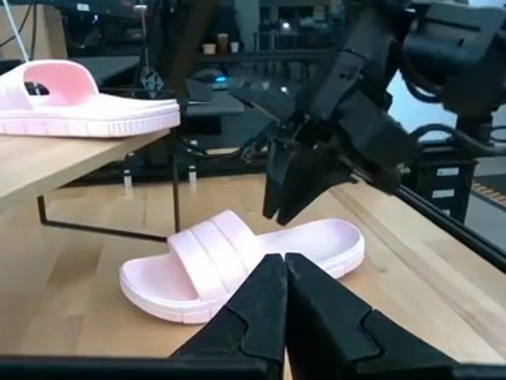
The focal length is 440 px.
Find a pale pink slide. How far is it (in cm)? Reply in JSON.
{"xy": [177, 285], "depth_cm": 40.1}
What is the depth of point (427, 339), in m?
0.359
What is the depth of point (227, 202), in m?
0.654
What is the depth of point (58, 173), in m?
0.319
